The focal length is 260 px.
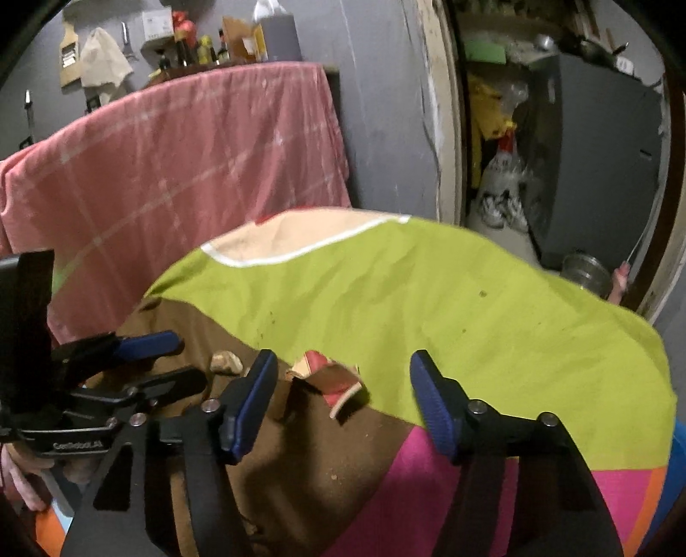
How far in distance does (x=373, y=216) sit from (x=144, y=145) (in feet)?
0.909

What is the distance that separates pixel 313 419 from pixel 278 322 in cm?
8.6

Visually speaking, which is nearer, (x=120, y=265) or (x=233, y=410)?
(x=233, y=410)

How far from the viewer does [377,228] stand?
0.844 feet

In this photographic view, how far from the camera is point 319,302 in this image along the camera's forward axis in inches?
8.03

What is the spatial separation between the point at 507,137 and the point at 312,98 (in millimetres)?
1181

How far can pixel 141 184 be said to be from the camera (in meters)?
0.218

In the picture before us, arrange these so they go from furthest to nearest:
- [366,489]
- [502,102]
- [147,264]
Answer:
[502,102], [147,264], [366,489]

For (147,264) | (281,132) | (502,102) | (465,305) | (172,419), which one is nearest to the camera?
(172,419)

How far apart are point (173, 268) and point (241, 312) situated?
0.110 metres

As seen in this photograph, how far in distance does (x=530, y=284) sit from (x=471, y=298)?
0.055 metres

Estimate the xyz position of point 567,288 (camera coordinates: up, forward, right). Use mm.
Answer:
(-2, 158, 188)

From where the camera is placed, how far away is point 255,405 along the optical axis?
83 mm

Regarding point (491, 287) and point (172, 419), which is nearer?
point (172, 419)

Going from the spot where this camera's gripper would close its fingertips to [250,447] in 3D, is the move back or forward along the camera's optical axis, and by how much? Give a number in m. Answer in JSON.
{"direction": "back", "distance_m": 0.060}

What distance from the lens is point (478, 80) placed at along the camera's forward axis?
0.903m

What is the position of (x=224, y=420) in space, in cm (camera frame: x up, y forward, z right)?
(-4.2, 6.9, -3.6)

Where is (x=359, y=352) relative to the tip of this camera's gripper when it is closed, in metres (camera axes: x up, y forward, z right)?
(-0.006, 0.034, 0.011)

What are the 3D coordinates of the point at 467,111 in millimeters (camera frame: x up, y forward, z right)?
(786, 892, 575)

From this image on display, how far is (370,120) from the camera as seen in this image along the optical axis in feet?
1.672

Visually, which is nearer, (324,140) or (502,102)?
(324,140)

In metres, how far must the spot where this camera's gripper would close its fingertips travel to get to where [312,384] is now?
0.026

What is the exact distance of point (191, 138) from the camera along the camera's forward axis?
24.9 cm

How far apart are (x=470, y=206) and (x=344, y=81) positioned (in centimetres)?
106.0

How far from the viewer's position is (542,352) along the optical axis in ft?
0.402

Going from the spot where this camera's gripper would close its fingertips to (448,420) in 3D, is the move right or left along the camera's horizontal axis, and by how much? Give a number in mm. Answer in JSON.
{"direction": "right", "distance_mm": 33}

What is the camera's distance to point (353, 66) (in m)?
0.431
